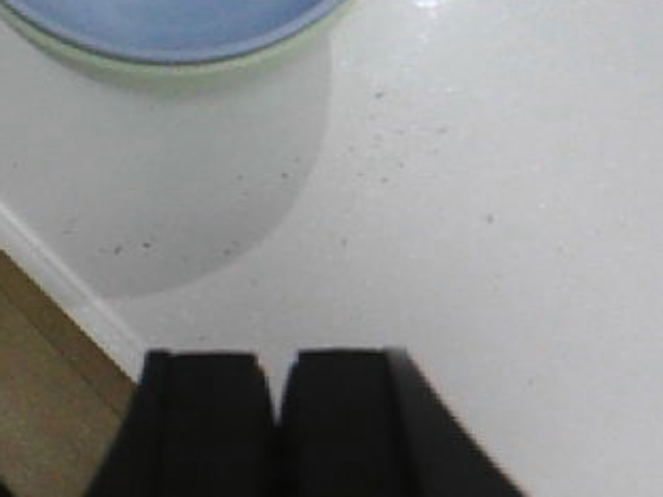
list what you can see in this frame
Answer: A round blue item with a green rim partly in view, a white speckled surface, a brown area at the lower left, and two black gripper fingers.
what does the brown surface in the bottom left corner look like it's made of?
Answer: It looks like wood, though the image is too blurry to be certain.
From where this photo was taken, how far away is the green bowl located at 223,62 (cm)? Reply in plain English.
Answer: It's 27.7 cm away.
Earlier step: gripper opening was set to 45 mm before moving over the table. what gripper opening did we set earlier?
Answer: 45 mm
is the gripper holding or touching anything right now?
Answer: No, nothing is visible between the black fingers and they don't appear to be gripping anything.
